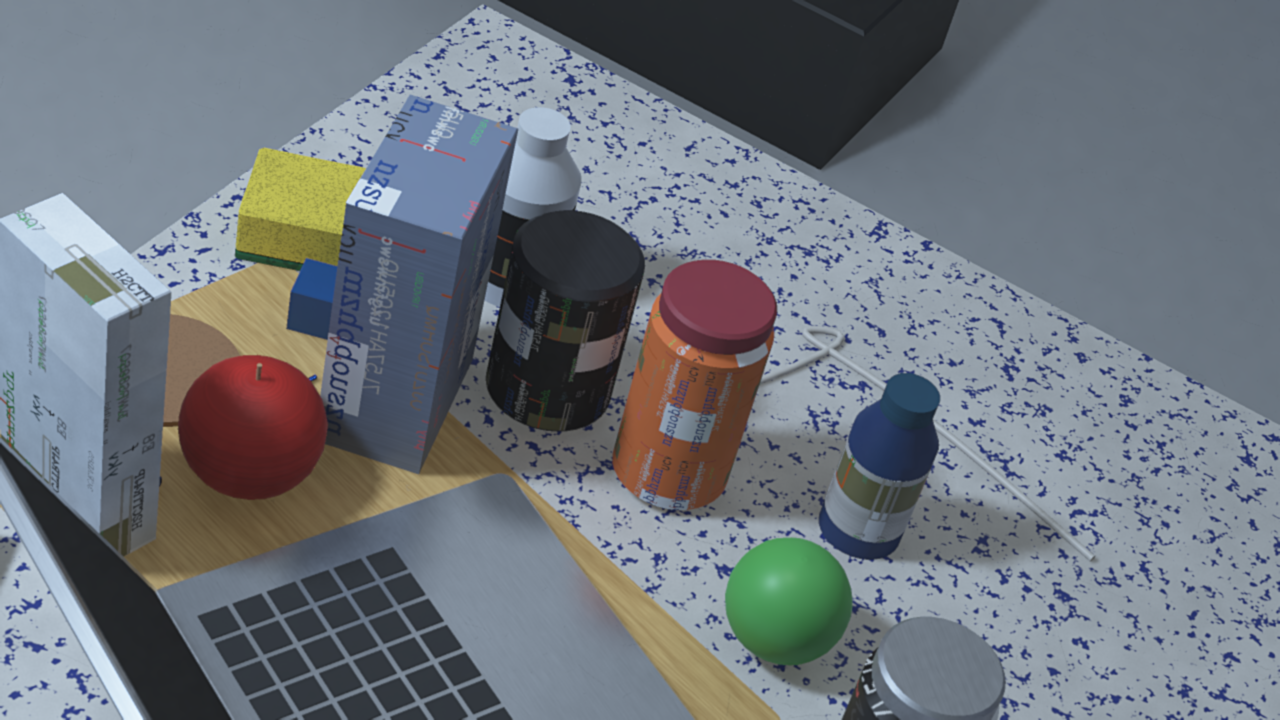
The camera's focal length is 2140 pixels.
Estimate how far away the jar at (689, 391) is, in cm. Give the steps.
Physical size ≈ 14.5 cm
Edge pixels: (653, 504), (732, 263)
Apparent size = √((732 − 653)² + (504 − 263)²) = 254 px
Distance from the camera = focal length × physical size / apparent size = 2140 × 14.5 / 254 = 122.2 cm
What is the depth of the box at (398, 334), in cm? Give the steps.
Physical size ≈ 19.9 cm
Edge pixels: (374, 459), (444, 105)
Apparent size = √((444 − 374)² + (459 − 105)²) = 361 px
Distance from the camera = focal length × physical size / apparent size = 2140 × 19.9 / 361 = 118.0 cm
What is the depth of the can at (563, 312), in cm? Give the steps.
Physical size ≈ 12.6 cm
Edge pixels: (535, 428), (589, 213)
Apparent size = √((589 − 535)² + (428 − 213)²) = 222 px
Distance from the camera = focal length × physical size / apparent size = 2140 × 12.6 / 222 = 121.5 cm
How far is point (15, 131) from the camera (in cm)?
232.6
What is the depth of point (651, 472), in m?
1.176
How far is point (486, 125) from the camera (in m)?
1.132
